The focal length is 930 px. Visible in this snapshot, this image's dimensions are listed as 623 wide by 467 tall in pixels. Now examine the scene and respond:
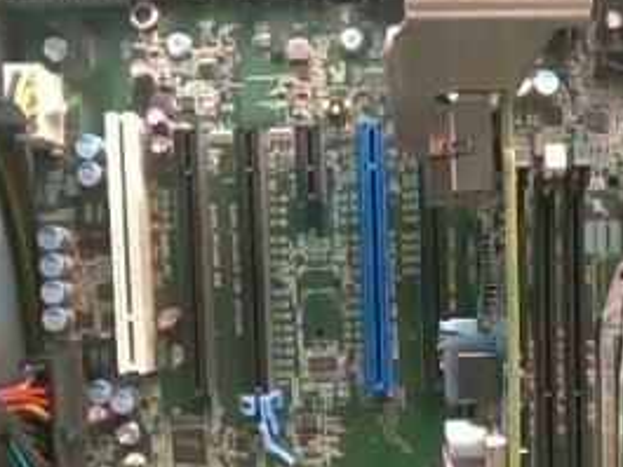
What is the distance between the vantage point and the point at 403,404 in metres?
0.319

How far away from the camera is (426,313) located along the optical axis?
0.317 meters

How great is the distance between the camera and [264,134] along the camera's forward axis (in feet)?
1.075

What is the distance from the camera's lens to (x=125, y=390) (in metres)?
0.322

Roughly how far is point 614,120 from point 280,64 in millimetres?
116

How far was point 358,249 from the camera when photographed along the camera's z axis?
323mm

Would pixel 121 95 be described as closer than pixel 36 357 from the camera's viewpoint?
No

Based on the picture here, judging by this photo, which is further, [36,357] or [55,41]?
[55,41]

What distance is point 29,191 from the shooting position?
331 millimetres

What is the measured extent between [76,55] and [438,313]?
0.495ft

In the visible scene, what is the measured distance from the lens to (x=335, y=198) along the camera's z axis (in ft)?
1.067

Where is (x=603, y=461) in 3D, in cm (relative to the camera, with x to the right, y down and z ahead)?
(10.2, 7.9, 30.9)

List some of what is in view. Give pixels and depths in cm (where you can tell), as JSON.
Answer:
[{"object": "motherboard", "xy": [306, 339], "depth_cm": 32.3}, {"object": "silver bracket", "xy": [469, 8]}]

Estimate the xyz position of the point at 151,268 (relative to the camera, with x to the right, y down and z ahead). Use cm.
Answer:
(-5.4, 1.3, 32.7)

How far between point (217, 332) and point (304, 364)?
0.105 ft

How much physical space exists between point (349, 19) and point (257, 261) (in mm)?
88

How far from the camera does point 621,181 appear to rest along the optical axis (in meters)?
0.316
